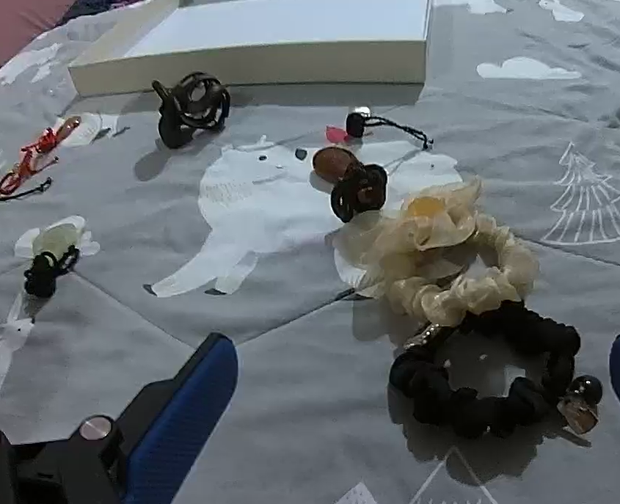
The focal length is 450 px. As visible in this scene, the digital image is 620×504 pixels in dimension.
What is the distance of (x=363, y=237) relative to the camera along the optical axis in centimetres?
20.6

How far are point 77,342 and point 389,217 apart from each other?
0.171m

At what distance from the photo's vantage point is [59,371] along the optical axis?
19.4cm

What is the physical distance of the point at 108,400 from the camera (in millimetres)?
181

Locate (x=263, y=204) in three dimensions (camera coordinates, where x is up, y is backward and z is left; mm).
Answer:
(25, -243, 26)

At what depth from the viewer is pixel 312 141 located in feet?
0.892

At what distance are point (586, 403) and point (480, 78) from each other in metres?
0.245

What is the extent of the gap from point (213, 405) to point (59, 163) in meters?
0.294

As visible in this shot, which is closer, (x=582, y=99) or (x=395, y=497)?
(x=395, y=497)

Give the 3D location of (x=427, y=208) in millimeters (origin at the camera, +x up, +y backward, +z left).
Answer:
(18, -189, -50)

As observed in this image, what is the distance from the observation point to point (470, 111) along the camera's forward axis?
0.268 metres

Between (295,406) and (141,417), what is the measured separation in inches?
3.64

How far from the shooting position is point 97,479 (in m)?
0.064

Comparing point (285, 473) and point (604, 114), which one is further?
point (604, 114)

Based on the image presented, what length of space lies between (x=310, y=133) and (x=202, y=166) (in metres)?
0.071

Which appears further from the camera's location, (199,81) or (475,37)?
(475,37)

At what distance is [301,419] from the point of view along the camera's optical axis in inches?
6.42

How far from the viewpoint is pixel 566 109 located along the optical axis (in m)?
0.253

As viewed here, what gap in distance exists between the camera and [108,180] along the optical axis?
28.5cm

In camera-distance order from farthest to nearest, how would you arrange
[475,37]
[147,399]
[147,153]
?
[475,37] → [147,153] → [147,399]

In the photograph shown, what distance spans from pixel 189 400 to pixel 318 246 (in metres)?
0.132

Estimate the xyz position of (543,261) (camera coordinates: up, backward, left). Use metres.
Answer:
(-0.006, -0.186, -0.105)

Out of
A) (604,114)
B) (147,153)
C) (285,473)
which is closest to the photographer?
(285,473)
